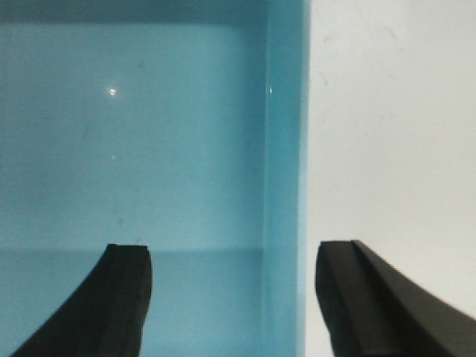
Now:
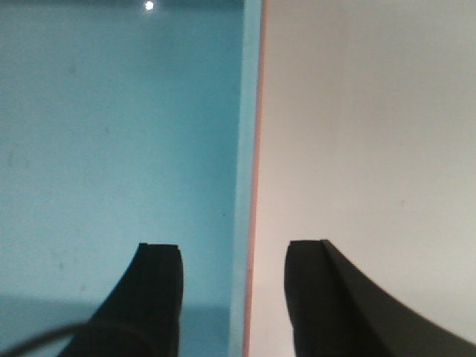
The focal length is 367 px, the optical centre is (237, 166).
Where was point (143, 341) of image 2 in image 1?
on the gripper
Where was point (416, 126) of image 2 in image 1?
[44, 223]
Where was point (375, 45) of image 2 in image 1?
[9, 159]
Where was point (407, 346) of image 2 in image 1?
on the gripper
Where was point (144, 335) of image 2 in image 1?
on the gripper
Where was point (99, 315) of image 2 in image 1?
on the gripper
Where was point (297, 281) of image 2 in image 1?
on the gripper
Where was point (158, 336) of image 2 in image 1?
on the gripper
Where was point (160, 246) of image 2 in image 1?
on the gripper
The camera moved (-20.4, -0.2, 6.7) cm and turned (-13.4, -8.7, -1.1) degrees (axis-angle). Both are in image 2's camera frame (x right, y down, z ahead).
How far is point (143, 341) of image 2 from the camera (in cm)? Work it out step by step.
Same point in image 1: it moves with the camera, so can't triangulate
Estimated depth ≈ 7.0 cm
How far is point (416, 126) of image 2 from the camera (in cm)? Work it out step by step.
Same point in image 1: (44, 223)
Lens distortion: small
Without the rotation = (44, 223) rotated by (13.4, 8.7, 1.1) degrees = (111, 133)
Shift in x = 111 - 416 = -305 px
Pixels from centre = 111 - 237 = -126 px
Depth = (focal length × move right - pixels from centre × move ahead) / shift = (367 × (-20.4) - (-126) × 6.7) / (-305) = (-7486.8 - (-844.2)) / (-305) = -6642.6 / (-305) = 21.8 cm
